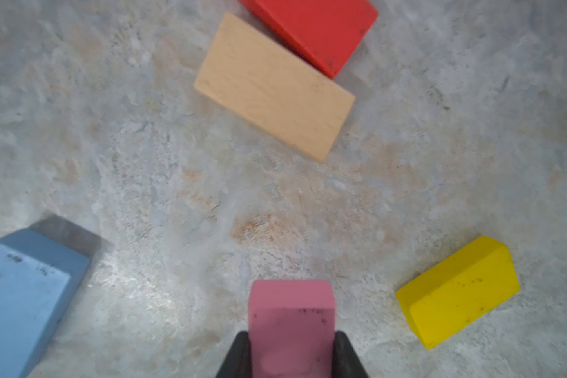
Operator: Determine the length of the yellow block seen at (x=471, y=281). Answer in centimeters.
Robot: approx. 6.3 centimetres
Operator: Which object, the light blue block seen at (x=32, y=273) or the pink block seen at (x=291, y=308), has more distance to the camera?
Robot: the light blue block
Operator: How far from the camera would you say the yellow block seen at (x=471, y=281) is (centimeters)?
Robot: approx. 14.0 centimetres
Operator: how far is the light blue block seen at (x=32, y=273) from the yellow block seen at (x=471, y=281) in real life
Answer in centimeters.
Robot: approx. 20.2 centimetres
